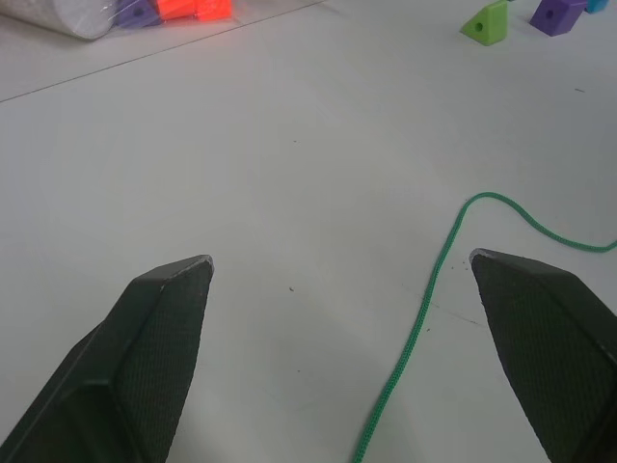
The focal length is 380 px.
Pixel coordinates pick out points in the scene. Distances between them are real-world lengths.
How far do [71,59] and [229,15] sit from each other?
0.136 meters

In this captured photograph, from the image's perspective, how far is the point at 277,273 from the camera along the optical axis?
169 mm

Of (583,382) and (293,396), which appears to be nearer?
(583,382)

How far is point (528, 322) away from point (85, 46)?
33.8 centimetres

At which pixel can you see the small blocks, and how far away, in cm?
(487, 21), 33.0 cm

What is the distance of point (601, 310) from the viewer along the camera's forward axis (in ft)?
0.212

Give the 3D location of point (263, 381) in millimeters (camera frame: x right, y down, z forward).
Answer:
(-16, 55, 139)

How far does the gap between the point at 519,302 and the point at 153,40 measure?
32.3 centimetres

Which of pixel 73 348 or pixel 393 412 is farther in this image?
pixel 393 412

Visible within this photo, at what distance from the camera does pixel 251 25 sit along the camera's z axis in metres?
0.326

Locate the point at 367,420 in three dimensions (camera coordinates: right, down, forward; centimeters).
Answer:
(2.1, 6.8, 13.6)

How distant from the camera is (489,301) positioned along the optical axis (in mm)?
94

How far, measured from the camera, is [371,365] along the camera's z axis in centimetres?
14.9

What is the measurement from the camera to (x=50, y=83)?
9.94 inches

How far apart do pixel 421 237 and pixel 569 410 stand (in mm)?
131

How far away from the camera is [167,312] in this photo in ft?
0.235

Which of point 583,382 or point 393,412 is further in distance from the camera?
point 393,412

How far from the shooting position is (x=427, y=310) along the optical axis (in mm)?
165

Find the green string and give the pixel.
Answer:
(414, 338)
